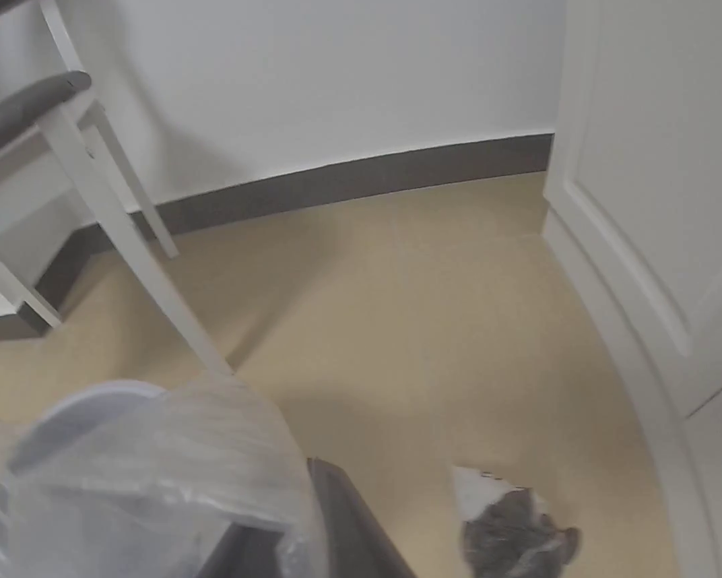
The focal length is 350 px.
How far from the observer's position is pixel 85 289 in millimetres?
679

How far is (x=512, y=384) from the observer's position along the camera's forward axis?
1.442 ft

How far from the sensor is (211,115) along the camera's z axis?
0.588 metres

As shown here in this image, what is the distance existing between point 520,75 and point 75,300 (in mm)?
1086

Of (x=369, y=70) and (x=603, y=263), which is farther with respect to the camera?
(x=369, y=70)

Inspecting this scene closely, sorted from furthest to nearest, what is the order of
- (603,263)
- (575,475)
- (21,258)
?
(21,258) > (603,263) > (575,475)

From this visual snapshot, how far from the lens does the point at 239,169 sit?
680mm

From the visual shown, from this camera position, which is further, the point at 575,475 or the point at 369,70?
the point at 369,70

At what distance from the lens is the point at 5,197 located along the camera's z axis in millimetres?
198

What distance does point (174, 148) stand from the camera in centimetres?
62.0

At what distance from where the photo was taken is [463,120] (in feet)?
2.151

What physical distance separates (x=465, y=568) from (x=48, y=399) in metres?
0.722

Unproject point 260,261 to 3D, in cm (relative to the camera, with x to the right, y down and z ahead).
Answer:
(-19.6, -5.5, 66.3)

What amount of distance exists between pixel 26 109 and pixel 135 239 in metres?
0.161

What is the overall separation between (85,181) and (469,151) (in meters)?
0.687

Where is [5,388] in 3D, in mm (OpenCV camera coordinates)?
(-753, 223, 495)

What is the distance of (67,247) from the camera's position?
2.242ft

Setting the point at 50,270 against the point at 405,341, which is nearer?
the point at 405,341

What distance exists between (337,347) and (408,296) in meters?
0.142

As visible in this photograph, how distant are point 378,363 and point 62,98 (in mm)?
467

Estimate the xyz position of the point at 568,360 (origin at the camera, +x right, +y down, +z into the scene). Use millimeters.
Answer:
(287, 96, 450)

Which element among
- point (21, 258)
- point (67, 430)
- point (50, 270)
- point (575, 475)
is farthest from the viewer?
point (50, 270)

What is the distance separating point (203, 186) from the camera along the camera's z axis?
69.6cm
